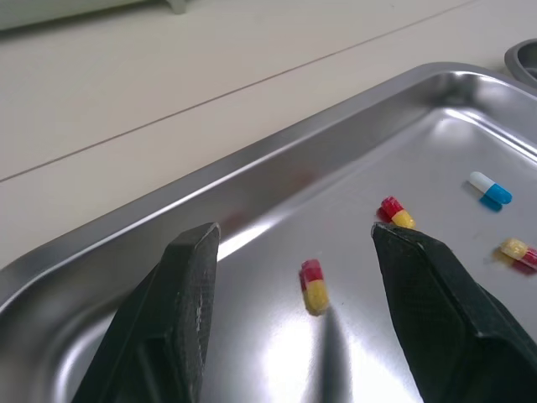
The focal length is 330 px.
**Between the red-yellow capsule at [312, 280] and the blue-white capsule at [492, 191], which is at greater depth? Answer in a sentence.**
Between the blue-white capsule at [492, 191] and the red-yellow capsule at [312, 280], the one that lies farther from the camera is the blue-white capsule.

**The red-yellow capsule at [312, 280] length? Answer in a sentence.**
Physically, the red-yellow capsule at [312, 280] is about 2.2 cm in length.

